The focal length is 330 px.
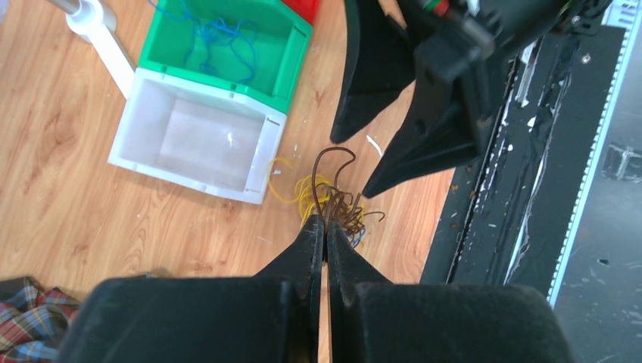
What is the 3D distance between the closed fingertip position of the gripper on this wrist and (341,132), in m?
0.112

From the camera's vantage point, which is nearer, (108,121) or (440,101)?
(440,101)

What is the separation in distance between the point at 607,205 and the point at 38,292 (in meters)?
0.770

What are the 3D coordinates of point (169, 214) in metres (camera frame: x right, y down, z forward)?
(-0.220, 0.041, 0.456)

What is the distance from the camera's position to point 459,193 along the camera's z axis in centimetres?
43.7

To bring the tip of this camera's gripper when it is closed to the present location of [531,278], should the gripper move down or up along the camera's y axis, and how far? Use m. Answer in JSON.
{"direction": "down", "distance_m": 0.101}

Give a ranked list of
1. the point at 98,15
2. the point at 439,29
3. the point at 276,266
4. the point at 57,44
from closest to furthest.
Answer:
1. the point at 276,266
2. the point at 439,29
3. the point at 98,15
4. the point at 57,44

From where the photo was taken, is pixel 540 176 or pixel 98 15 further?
pixel 98 15

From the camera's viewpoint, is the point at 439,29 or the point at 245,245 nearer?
the point at 439,29

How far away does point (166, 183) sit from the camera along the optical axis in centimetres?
45.8

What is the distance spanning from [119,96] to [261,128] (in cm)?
21.8

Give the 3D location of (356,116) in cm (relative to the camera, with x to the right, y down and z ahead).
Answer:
(2.2, -5.0, 23.8)

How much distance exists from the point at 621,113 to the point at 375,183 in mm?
416

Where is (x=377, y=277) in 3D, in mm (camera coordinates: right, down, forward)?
(13, 23, 82)

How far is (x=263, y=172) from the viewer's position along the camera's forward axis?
414 mm

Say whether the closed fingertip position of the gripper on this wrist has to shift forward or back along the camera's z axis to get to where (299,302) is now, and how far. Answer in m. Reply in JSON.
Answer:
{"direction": "back", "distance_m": 0.106}

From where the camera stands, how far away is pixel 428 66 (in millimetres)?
133

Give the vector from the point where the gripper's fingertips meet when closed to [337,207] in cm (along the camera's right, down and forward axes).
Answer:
(1.4, 1.1, 27.7)

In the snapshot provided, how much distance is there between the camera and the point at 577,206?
0.414 meters

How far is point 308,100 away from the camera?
1.477ft

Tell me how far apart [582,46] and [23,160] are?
31.36 inches

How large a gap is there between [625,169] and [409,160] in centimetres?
39.4

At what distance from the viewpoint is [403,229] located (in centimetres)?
43.2

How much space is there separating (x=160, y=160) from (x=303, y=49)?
0.249 m

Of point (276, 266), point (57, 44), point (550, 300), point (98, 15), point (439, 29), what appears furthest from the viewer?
point (57, 44)

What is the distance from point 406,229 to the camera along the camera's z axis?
43.2 centimetres

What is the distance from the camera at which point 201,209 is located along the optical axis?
1.486 feet
